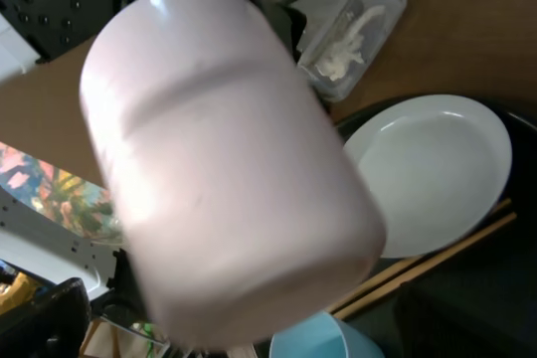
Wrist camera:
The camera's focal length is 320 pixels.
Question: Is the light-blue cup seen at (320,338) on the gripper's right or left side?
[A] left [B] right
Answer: [B] right

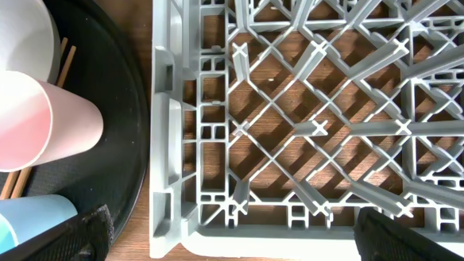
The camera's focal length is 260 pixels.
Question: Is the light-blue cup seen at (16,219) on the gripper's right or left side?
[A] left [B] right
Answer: [A] left

